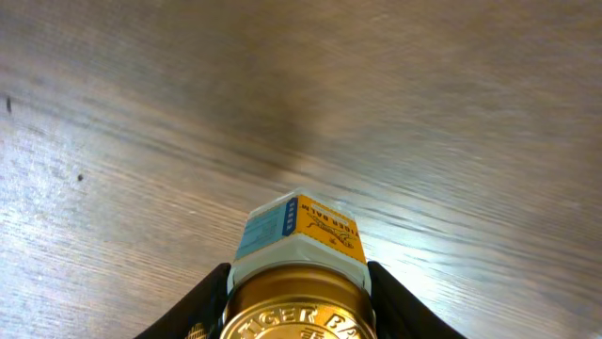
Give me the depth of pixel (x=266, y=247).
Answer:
It's about 8.0cm away.
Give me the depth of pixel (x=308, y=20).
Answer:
It's about 11.7cm away.
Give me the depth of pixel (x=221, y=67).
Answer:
It's about 12.2cm away.
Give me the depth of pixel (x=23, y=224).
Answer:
It's about 14.7cm away.
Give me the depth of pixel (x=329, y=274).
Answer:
It's about 7.3cm away.
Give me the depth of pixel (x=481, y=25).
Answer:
It's about 11.9cm away.
